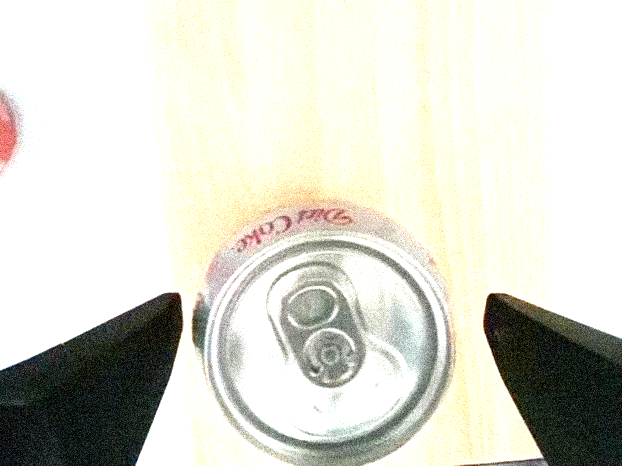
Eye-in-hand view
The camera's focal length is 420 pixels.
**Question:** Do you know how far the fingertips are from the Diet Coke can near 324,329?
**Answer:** ~1.8 centimetres

